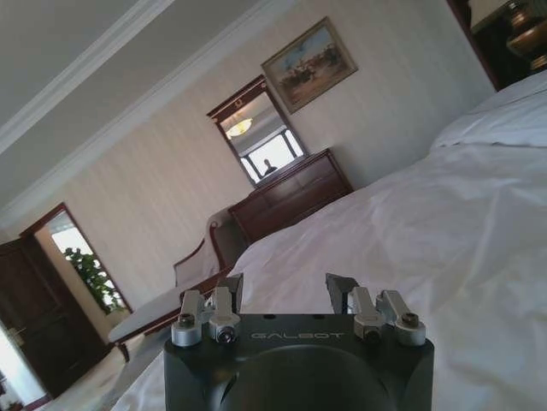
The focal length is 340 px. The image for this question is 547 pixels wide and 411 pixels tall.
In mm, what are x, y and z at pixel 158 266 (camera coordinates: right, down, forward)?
(-1403, 735, 4227)

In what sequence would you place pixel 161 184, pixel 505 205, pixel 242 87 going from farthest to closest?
pixel 161 184 → pixel 242 87 → pixel 505 205

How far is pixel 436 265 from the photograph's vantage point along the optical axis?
0.512m

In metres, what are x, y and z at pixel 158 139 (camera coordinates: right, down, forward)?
(-1.299, -0.800, 3.911)

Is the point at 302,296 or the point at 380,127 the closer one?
the point at 302,296

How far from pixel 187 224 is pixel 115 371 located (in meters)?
1.764

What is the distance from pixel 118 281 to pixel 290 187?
2.739 m

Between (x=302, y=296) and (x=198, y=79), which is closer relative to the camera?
(x=302, y=296)

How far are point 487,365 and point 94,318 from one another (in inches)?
217.78

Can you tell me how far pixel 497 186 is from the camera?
2.104 feet

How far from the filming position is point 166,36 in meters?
2.999

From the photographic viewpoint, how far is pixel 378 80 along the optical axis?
3.289 meters

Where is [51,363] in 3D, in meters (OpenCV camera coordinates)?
(-2.701, 1.919, 4.119)

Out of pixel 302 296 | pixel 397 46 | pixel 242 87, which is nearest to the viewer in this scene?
pixel 302 296

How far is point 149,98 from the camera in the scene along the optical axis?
377.3 cm

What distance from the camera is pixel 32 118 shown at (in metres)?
3.041

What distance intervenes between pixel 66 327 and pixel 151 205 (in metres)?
2.119

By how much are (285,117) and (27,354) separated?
4093mm

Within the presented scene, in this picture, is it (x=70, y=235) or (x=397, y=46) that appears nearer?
(x=397, y=46)

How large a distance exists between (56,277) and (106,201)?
1510 millimetres

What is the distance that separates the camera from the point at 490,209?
57.8 cm

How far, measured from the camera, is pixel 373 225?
0.846 metres

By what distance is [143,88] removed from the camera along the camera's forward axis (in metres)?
3.606
